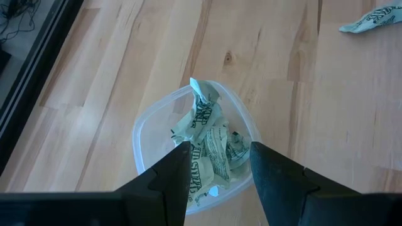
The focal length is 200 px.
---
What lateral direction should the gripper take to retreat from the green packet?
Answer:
left
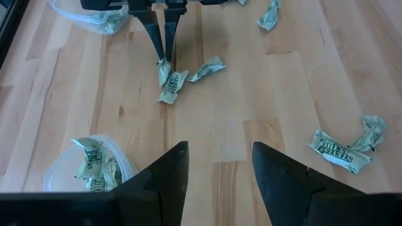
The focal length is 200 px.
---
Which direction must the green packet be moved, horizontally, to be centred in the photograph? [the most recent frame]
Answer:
left
